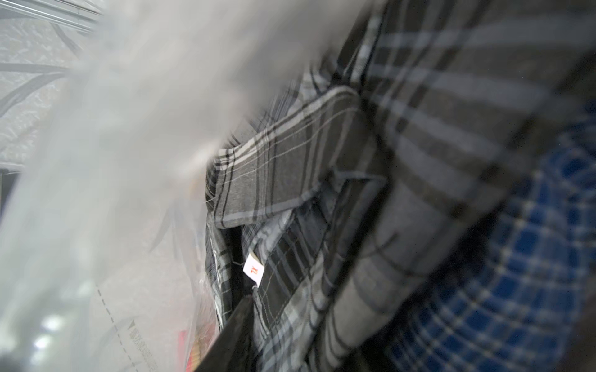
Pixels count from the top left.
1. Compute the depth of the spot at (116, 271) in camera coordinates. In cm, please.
54.8 cm
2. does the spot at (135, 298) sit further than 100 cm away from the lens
no
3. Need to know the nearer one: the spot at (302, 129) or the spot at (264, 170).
the spot at (302, 129)
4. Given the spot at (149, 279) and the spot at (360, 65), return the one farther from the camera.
the spot at (149, 279)
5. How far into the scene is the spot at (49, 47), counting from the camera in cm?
45.0 cm
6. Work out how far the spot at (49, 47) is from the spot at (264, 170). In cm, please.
67.1 cm
